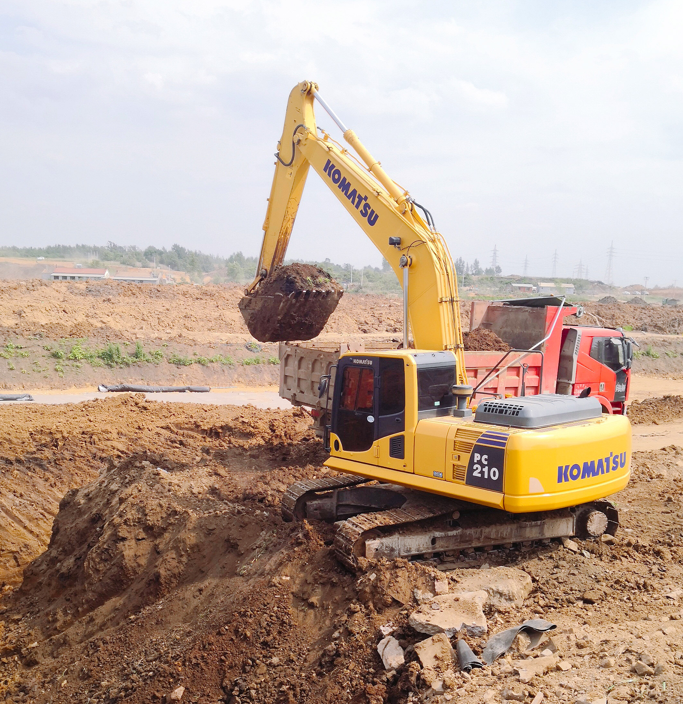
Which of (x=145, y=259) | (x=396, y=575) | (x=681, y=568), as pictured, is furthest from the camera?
(x=145, y=259)

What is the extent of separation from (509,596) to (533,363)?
17.5ft

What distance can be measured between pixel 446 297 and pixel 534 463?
2.37 m

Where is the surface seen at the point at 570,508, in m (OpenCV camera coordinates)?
(2.40, 1.64, 7.06)

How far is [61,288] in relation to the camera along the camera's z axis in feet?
97.5

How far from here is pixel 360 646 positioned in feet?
16.6

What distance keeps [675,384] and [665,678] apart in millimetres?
22346

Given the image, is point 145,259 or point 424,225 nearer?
point 424,225

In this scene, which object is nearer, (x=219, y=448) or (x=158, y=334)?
(x=219, y=448)

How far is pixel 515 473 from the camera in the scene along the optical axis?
5747 mm

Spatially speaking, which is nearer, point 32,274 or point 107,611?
point 107,611

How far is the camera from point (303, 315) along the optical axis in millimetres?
10598

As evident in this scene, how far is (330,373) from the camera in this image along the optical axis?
882cm

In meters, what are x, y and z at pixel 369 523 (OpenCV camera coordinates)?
(0.26, 1.58, 6.16)

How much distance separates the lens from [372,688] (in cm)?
458

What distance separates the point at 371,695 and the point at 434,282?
14.4ft

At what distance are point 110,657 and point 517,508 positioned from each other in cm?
405

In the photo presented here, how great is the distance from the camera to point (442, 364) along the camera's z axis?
6899 mm

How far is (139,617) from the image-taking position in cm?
678

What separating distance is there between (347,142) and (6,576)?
771cm

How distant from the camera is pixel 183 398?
18.0 metres

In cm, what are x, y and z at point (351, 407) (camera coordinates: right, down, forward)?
(11, 59, 707)

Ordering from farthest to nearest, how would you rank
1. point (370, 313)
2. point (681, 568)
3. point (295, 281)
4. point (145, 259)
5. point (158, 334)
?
point (145, 259) → point (370, 313) → point (158, 334) → point (295, 281) → point (681, 568)
